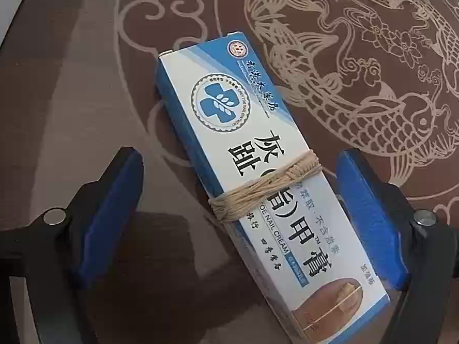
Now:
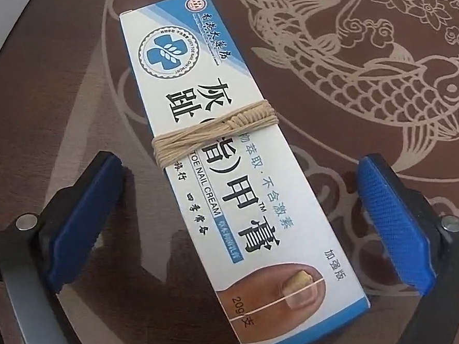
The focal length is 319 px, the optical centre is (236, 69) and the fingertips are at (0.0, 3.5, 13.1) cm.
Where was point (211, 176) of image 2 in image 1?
[278, 221]
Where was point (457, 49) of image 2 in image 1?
[426, 86]
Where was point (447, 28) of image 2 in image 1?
[419, 66]
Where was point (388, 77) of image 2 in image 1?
[379, 114]
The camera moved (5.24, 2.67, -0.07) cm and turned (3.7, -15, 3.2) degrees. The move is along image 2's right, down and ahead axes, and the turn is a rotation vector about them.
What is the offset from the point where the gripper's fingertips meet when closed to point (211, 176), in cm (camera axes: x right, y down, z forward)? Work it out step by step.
Match in image 1: (278, 221)
Lens distortion: significant, but it mostly cancels in the depth
With the camera's turn undone = (278, 221) rotated by (-3.7, 15, -3.2) degrees = (382, 255)
Disparity in x = 382 - 211 = 171 px
Pixels from centre = 382 - 236 = 146 px
Depth = (focal length × move right - pixels from centre × move ahead) / disparity = (319 × 5.24 - 146 × (-0.07)) / 171 = (1671.56 - (-10.22)) / 171 = 1681.78 / 171 = 9.8 cm
Right of the camera = (x - centre x) × depth / focal length = (211 - 236) × 9.8 / 319 = -0.8 cm
Down from the camera = (y - centre y) × depth / focal length = (176 - 69) × 9.8 / 319 = 3.3 cm
From the fingertips = (right, down, depth) - fingertips = (-0.8, 3.3, 9.8) - (0.0, 3.5, 13.1) = (-0.8, -0.2, -3.3) cm
Between the fingers? maybe
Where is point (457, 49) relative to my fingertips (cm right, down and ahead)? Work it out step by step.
Match in image 1: (426, 86)
Lens distortion: significant, but it mostly cancels in the depth
With the camera's turn undone = (426, 86) rotated by (-3.7, 15, -3.2) degrees = (567, 97)
Disparity in x = 567 - 457 = 110 px
Pixels from centre = 567 - 236 = 331 px
Depth = (focal length × move right - pixels from centre × move ahead) / disparity = (319 × 5.24 - 331 × (-0.07)) / 110 = (1671.56 - (-23.17)) / 110 = 1694.73 / 110 = 15.4 cm
Right of the camera ≈ 13.0 cm
Down from the camera ≈ -1.2 cm
From the fingertips = (right, down, depth) - fingertips = (13.0, -1.2, 15.4) - (0.0, 3.5, 13.1) = (13.0, -4.7, 2.3) cm
Between the fingers? no
